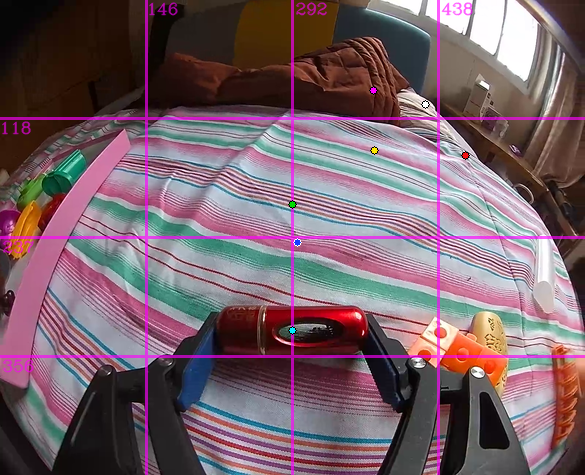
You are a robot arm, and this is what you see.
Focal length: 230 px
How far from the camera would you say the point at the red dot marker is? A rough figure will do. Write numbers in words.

thirty centimetres

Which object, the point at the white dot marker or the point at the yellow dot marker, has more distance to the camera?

the point at the white dot marker

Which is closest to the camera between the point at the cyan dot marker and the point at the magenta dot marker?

the point at the cyan dot marker

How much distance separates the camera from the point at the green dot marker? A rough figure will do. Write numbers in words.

eighteen centimetres

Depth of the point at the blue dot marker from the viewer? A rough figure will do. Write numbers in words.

sixteen centimetres

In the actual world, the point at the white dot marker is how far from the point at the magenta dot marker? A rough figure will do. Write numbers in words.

twenty-five centimetres

